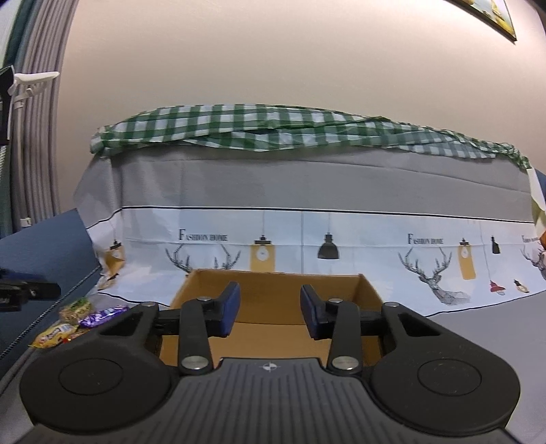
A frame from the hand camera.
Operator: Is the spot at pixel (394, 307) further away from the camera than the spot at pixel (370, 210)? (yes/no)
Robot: no
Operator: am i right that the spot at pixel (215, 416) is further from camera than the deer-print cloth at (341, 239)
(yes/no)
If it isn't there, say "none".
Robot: no
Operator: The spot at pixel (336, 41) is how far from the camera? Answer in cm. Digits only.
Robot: 67.9
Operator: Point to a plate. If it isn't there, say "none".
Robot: none
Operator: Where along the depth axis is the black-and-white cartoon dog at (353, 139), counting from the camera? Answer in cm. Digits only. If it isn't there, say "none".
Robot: none
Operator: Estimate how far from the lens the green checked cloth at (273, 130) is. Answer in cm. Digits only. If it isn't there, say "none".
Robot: 62.2
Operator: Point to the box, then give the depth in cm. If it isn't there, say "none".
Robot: (270, 280), 39.8 centimeters
